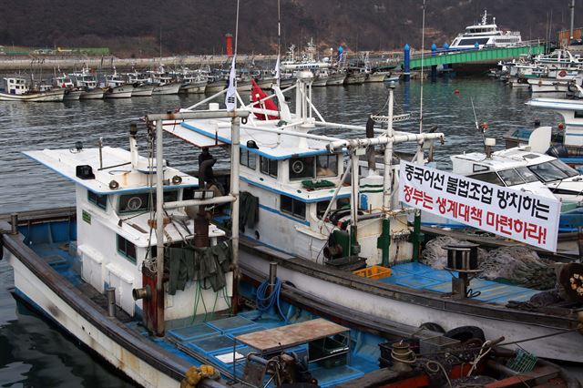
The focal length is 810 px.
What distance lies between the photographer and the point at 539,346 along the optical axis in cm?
1244

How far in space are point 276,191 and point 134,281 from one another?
366 cm

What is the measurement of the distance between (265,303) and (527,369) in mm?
5265

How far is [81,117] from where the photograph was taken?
6041cm

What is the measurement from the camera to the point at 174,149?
141 feet

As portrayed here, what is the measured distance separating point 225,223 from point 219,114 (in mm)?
4996

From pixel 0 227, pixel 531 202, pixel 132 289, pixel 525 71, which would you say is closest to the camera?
pixel 531 202

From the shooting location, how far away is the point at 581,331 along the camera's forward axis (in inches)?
457

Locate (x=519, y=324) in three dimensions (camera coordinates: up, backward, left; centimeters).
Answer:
(-201, -1247, -351)

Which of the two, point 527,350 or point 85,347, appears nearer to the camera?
point 527,350

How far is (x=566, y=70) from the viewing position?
233 feet

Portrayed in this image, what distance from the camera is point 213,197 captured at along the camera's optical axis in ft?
46.6

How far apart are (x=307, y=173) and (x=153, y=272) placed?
15.1 ft

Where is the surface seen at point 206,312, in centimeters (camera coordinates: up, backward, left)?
(-217, -1477, 155)

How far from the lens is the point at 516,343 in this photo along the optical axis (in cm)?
1254

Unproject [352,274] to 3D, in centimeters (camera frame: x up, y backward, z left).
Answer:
(-147, -1473, -110)

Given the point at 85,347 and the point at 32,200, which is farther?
the point at 32,200

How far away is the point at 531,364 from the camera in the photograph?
38.3 feet

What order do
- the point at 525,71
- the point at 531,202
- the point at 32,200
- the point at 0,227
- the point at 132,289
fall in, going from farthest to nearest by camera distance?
the point at 525,71
the point at 32,200
the point at 0,227
the point at 132,289
the point at 531,202

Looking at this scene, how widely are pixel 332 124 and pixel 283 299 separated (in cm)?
435

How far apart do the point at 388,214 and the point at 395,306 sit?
2.70 m

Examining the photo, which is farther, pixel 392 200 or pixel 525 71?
pixel 525 71

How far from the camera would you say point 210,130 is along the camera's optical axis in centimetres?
1898
